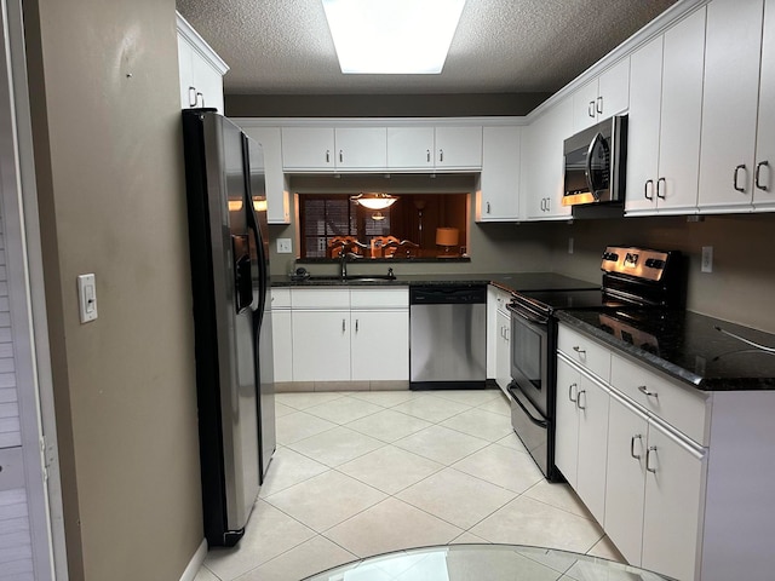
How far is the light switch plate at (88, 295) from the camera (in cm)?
126.8
